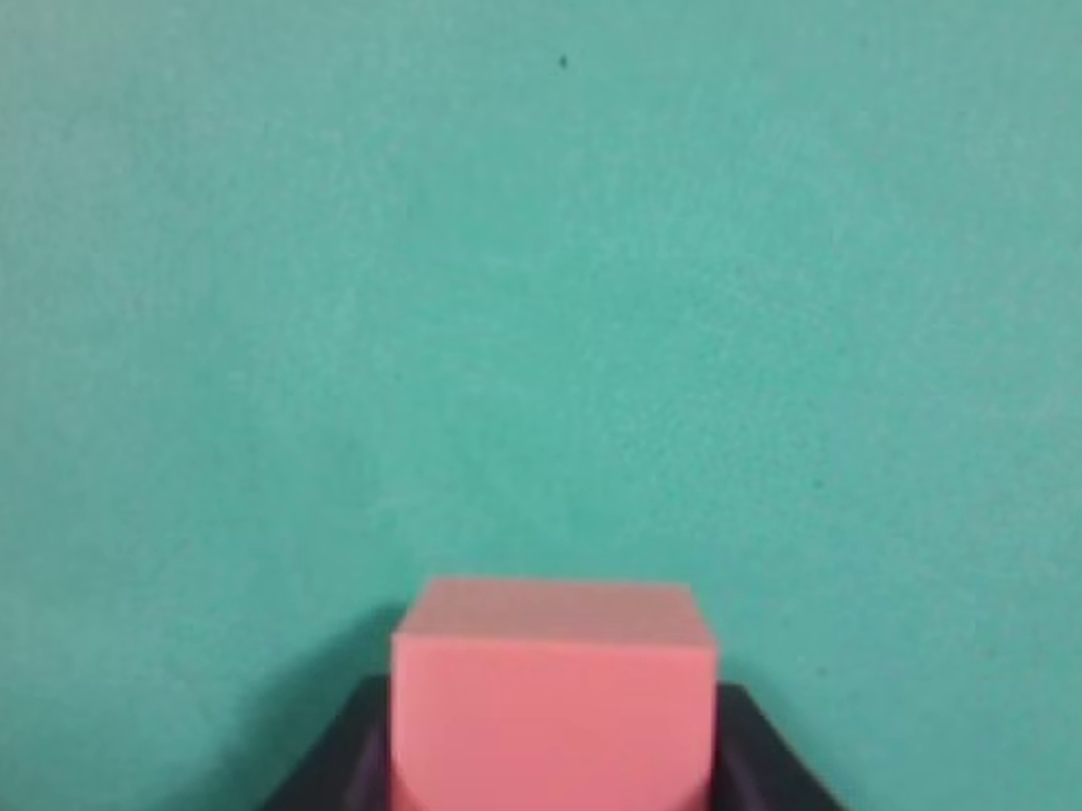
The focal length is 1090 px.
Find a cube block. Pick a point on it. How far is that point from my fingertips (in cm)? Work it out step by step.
Where the fingertips would meet: at (543, 690), depth ≈ 12.1 cm
Cube block: at (552, 701), depth ≈ 10.0 cm
Ahead = object depth - fingertip depth = 10.0 - 12.1 = -2.1 cm
Right of the fingertips ≈ 0.1 cm
Down from the fingertips ≈ -0.3 cm
Total distance = √(ahead² + right² + down²) = √((-2.1)² + 0.1² + (-0.3)²) = 2.1 cm
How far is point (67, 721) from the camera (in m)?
0.133
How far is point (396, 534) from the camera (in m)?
0.136
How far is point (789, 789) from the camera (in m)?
0.093
